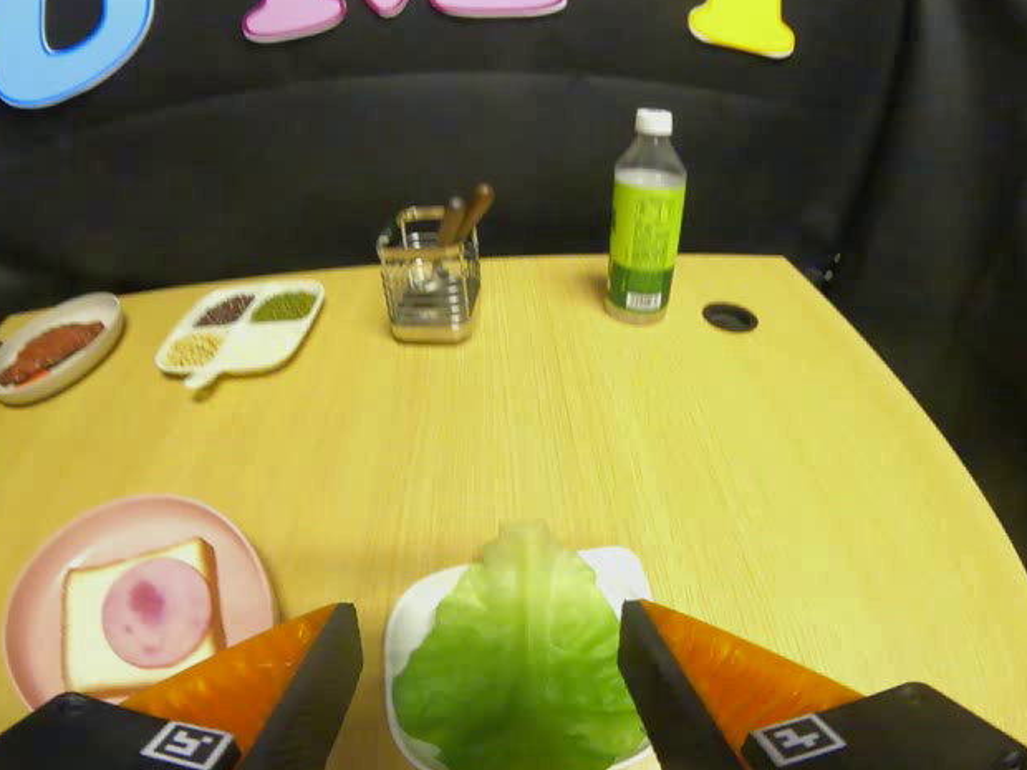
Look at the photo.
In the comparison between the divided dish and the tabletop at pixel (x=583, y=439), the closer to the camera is the tabletop.
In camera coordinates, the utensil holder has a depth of 0.444 m.
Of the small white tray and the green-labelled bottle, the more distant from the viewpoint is the green-labelled bottle.
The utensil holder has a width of 0.084 m.
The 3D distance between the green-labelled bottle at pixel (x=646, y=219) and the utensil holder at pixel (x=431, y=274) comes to 0.187 m.
